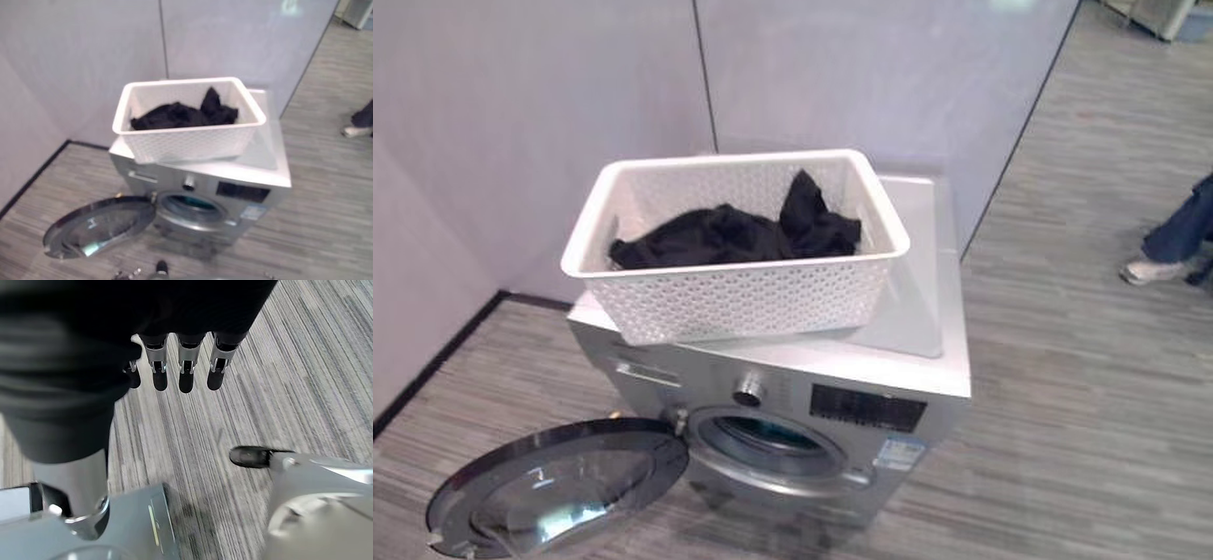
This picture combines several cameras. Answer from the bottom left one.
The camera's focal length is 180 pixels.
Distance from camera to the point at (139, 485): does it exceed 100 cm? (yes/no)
no
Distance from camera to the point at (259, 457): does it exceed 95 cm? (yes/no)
no
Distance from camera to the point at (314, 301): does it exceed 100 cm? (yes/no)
no
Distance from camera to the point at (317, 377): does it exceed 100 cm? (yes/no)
no
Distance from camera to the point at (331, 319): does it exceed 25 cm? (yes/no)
yes
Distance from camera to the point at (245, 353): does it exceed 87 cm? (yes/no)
no
